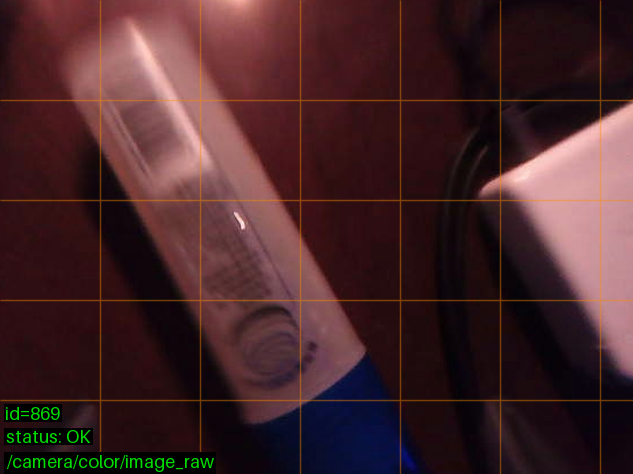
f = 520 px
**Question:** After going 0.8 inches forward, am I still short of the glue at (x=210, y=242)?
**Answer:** yes

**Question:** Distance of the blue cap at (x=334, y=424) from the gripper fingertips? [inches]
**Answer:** 1.7

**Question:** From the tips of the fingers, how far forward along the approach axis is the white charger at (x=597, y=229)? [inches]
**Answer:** 3.3

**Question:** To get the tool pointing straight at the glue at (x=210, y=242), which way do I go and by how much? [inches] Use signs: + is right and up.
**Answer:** (-1.0, 0.1)

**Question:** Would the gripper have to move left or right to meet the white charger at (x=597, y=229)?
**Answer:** right

